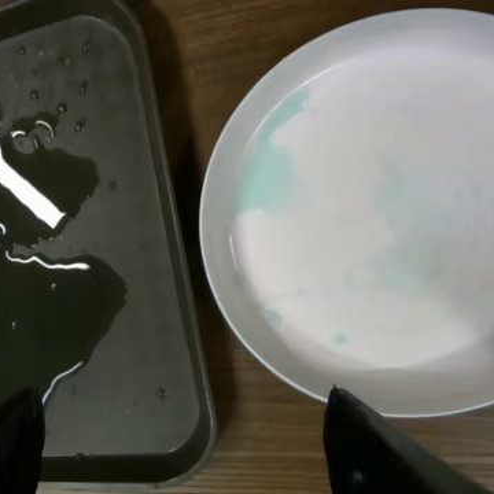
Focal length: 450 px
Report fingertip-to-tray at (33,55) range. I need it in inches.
9.7 in
